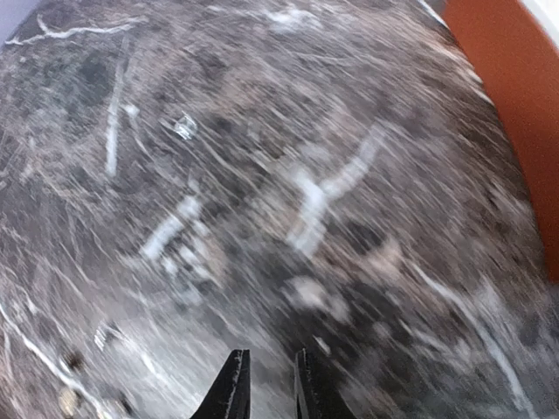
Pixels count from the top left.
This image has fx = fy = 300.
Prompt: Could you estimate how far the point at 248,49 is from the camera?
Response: 15.8 cm

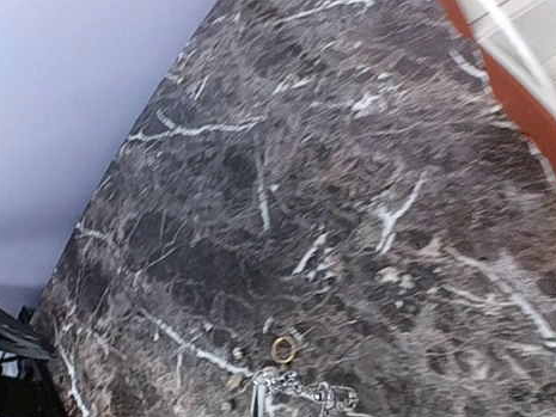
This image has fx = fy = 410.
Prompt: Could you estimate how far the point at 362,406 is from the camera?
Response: 24.5 cm

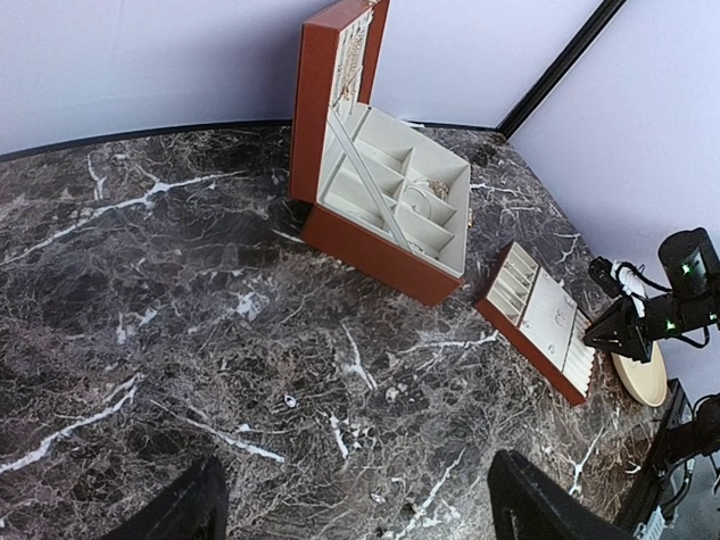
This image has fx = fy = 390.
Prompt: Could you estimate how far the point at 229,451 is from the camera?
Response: 27.1 cm

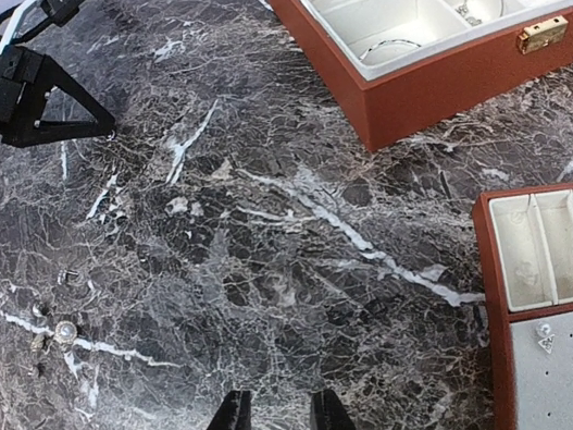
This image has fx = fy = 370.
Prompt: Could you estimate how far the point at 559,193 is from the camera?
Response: 15.0 cm

